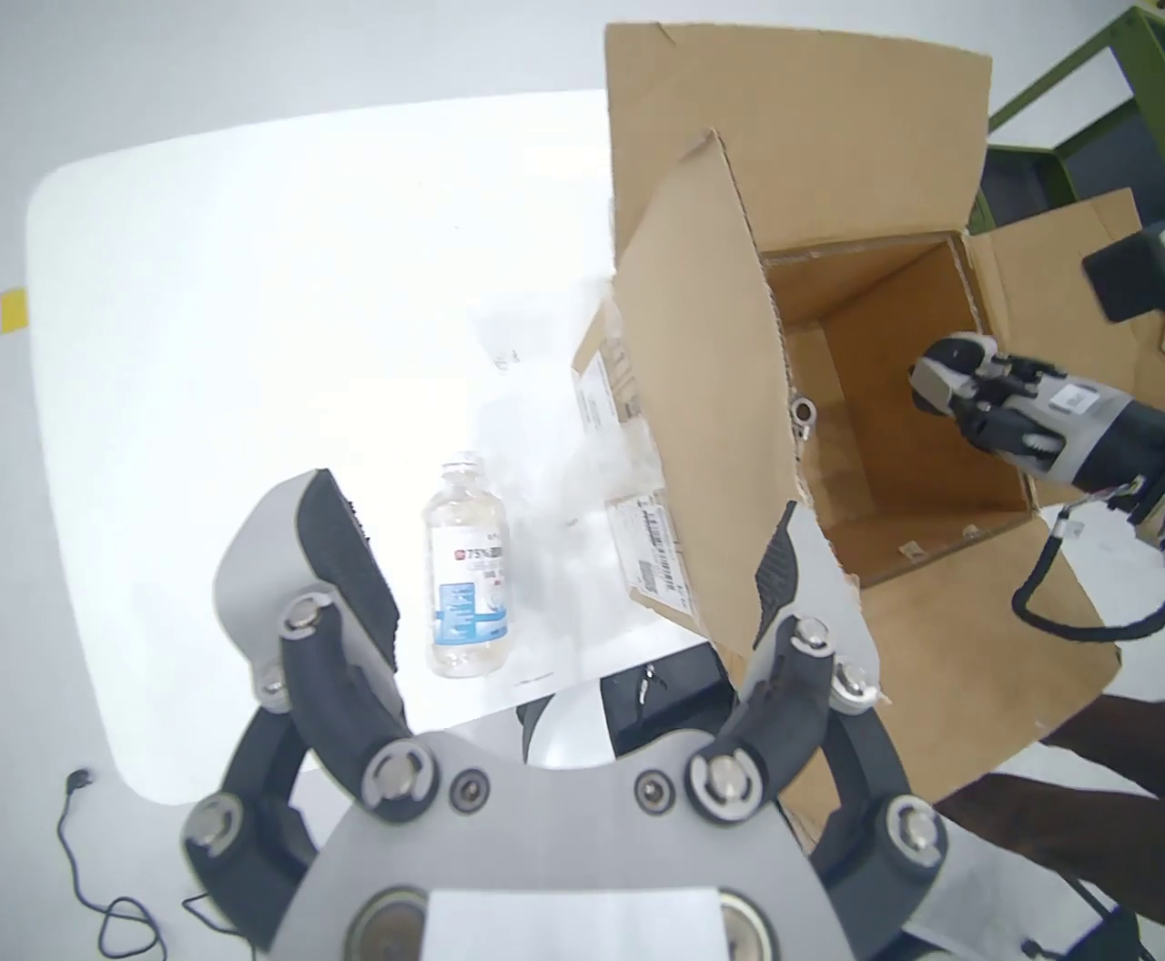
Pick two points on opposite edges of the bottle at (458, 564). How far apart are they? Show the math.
Actual size ~ 6.2 cm
Opposite edges: (427, 566), (505, 562)
Size in pixels = sqrt((505 - 427)**2 + (566 - 562)**2) = 78 px
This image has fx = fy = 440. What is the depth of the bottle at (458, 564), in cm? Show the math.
Depth = focal length * actual size / size in pixels = 440 * 6.2 / 78 = 35.0 cm
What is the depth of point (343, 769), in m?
0.064
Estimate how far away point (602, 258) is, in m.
0.444
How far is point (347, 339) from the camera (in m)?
0.391
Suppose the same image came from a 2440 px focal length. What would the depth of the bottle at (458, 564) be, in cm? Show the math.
Depth = focal length * actual size / size in pixels = 2440 * 6.2 / 78 = 193.9 cm
